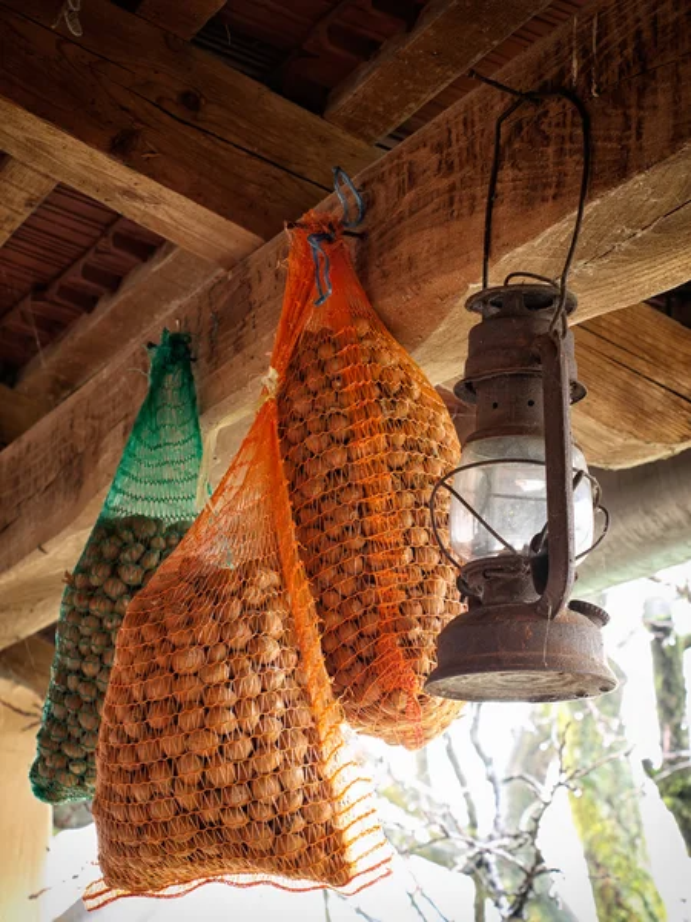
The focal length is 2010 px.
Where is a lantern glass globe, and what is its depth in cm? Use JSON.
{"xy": [510, 497], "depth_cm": 128.7}
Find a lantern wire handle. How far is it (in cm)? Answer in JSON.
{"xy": [496, 166], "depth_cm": 142.4}
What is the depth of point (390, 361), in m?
1.533
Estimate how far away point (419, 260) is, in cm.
152.3
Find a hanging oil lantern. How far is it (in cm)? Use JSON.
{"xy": [522, 494], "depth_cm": 128.5}
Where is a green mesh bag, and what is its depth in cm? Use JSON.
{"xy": [117, 570], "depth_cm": 174.5}
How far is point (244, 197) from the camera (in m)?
1.766
